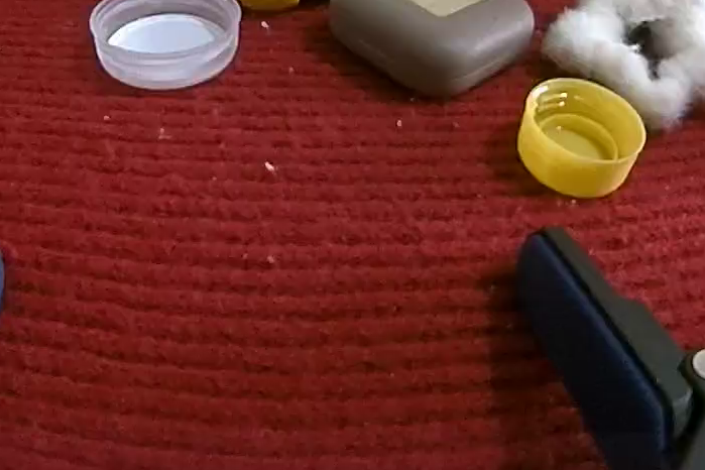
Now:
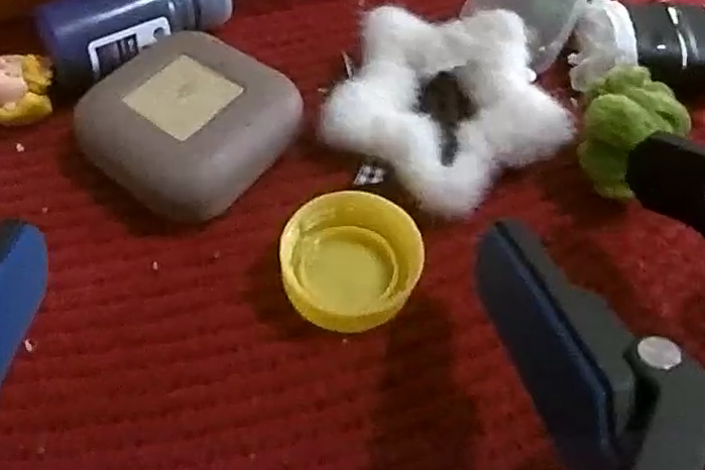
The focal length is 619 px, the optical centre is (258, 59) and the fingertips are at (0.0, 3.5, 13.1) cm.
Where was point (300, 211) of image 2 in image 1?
[537, 90]
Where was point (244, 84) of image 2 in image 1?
out of view
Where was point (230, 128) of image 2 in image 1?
[480, 18]
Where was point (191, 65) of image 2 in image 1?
out of view
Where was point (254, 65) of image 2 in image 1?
out of view
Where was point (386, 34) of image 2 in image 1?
out of view
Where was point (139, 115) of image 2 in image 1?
out of view
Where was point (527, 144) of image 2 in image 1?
out of view
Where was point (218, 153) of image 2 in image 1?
[470, 35]
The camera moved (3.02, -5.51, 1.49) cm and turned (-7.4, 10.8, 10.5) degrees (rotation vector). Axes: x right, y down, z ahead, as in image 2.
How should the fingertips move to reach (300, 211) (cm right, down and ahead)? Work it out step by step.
In image 1: (537, 90)
Lens distortion: noticeable, but triangulation still works here
With the camera's turn undone = (537, 90) rotated by (7.4, -10.8, -10.5) degrees = (402, -28)
Parallax in y = -28 - 211 = -239 px
Pixels from centre = -28 - 59 = -87 px
Depth = (focal length × move down - pixels from centre × move ahead) / parallax = (619 × (-5.51) - (-87) × 1.49) / (-239) = (-3410.69 - (-129.63)) / (-239) = -3281.06 / (-239) = 13.7 cm
Right of the camera = (x - centre x) × depth / focal length = (300 - 258) × 13.7 / 619 = 0.9 cm
Down from the camera = (y - centre y) × depth / focal length = (211 - 59) × 13.7 / 619 = 3.4 cm
From the fingertips = (right, down, depth) - fingertips = (0.9, 3.4, 13.7) - (0.0, 3.5, 13.1) = (0.9, -0.1, 0.6) cm
Between the fingers? maybe
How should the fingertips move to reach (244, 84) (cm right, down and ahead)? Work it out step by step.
In image 1: out of view, so can't triangulate
Depth by eye ≈ 15.5 cm
Right of the camera = (x - centre x) × depth / focal length = (244 - 258) × 15.5 / 619 = -0.4 cm
Down from the camera = (y - centre y) × depth / focal length = (84 - 59) × 15.5 / 619 = 0.6 cm
From the fingertips = (right, down, depth) - fingertips = (-0.4, 0.6, 15.5) - (0.0, 3.5, 13.1) = (-0.4, -2.9, 2.4) cm
Between the fingers? no
